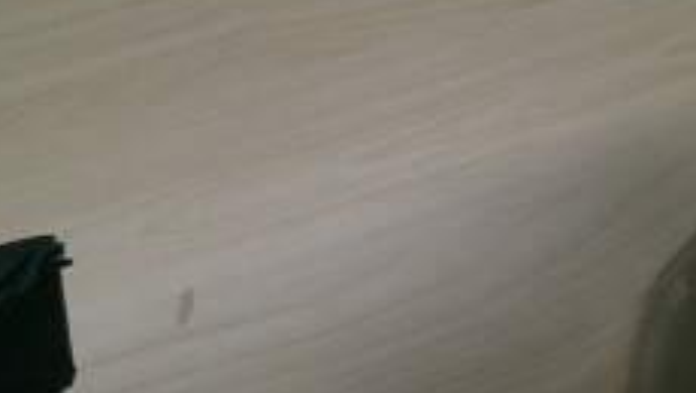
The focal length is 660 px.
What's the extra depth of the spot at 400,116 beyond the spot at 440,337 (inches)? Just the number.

2.0

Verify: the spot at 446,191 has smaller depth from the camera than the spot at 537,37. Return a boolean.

true

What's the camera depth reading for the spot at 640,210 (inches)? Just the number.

11.8

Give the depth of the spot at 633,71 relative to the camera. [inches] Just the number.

13.4

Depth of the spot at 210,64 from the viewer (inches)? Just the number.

12.8

